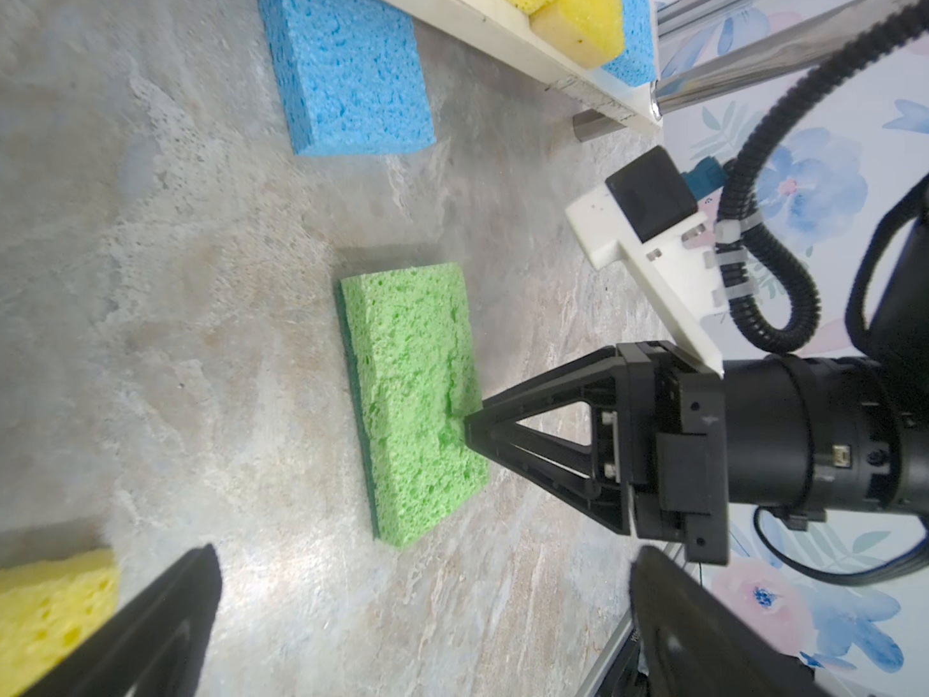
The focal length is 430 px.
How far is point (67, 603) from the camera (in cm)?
11.0
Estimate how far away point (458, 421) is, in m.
0.220
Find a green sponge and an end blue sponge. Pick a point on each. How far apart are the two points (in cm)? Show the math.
Green sponge: pixel (405, 307), depth ≈ 19.6 cm
End blue sponge: pixel (342, 41), depth ≈ 18.0 cm
Offset in the image plane ≈ 10.7 cm
Depth offset = 19.6 − 18.0 = 1.6 cm
Total distance = √(offset in the image plane² + depth offset²) = √(10.7² + 1.6²) = 10.8 cm
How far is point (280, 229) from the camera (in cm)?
17.3
